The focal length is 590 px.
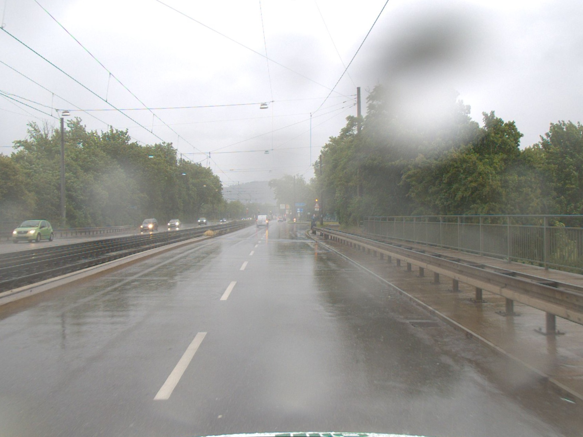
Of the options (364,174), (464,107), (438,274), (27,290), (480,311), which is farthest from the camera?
(364,174)

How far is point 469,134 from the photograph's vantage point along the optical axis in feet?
129

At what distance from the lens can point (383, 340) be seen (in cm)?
725

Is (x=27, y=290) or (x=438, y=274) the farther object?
(x=438, y=274)

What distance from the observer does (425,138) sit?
41419 mm

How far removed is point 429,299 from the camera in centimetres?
1042

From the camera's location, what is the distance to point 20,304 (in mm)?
10183

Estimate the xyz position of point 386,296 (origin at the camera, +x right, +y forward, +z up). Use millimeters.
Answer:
(1836, 11379, -1438)

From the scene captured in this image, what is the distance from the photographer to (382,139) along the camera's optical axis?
4264 centimetres

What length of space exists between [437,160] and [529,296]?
33.6m

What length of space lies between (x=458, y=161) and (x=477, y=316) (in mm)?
28719

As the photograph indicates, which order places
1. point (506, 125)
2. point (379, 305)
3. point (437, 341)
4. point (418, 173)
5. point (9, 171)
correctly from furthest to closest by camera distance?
point (9, 171) > point (506, 125) > point (418, 173) > point (379, 305) > point (437, 341)

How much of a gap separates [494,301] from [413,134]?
102 feet

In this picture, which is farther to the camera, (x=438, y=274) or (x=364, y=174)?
(x=364, y=174)

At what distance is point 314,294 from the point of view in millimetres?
11511

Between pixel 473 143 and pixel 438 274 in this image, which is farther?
pixel 473 143

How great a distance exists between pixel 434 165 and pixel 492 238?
1820cm

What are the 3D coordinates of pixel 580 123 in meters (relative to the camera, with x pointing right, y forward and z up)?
(32.75, 66.69, 10.31)

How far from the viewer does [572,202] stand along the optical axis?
203 feet

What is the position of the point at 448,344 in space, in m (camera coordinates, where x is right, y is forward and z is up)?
(1.91, 7.17, -1.46)

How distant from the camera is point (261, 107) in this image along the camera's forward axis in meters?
41.2

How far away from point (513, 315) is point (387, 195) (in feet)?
138

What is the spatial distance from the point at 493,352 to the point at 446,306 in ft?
9.73
